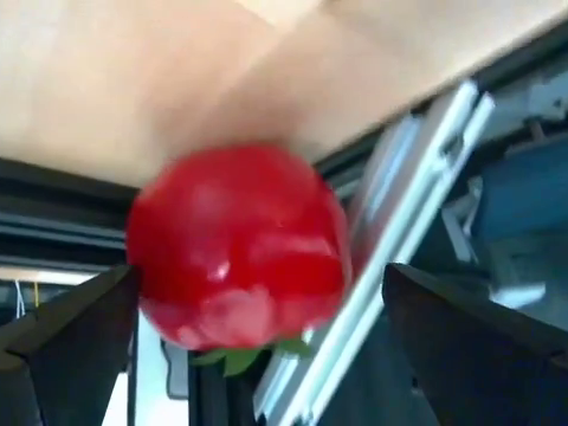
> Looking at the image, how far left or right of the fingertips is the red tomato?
8 mm to the left.
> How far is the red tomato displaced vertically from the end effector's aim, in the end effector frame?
14 mm up.
